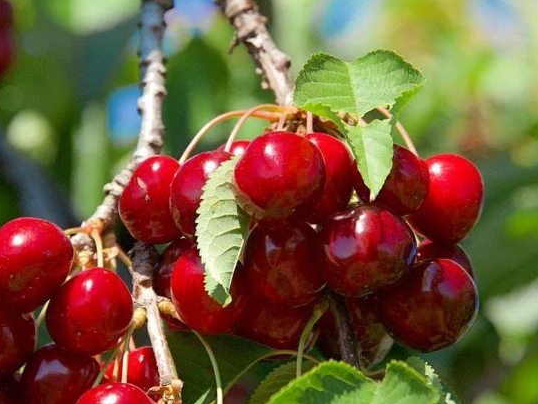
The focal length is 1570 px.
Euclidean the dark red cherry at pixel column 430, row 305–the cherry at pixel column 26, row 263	9.8 centimeters.
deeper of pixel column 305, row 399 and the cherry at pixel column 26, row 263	The cherry at pixel column 26, row 263.
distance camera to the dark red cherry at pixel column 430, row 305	37.8 centimeters.
